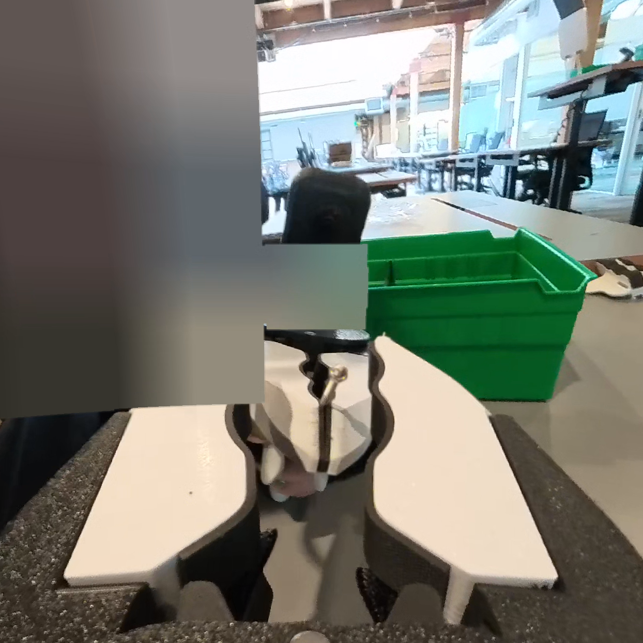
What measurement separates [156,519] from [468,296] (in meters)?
0.278

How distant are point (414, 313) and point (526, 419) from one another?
119 millimetres

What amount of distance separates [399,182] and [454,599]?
302.8 cm

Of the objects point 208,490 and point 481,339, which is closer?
point 208,490

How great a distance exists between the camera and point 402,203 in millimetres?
1568

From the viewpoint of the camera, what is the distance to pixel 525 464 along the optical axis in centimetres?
7.8

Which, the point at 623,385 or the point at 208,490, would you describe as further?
the point at 623,385

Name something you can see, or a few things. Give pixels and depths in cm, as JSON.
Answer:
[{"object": "bin", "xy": [485, 305], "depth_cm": 30.6}, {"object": "screw", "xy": [332, 386], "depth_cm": 16.0}]

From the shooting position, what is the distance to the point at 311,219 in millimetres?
236

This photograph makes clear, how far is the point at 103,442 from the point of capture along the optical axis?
0.081 meters

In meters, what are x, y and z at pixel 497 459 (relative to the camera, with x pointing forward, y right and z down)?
(0.079, 0.034, 0.027)

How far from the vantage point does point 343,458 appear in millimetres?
132

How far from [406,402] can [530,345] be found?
258 millimetres

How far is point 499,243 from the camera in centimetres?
48.6

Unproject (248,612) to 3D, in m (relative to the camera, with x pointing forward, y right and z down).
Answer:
(0.185, -0.035, 0.142)

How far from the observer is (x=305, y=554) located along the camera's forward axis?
0.709ft

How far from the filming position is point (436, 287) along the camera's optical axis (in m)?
0.305
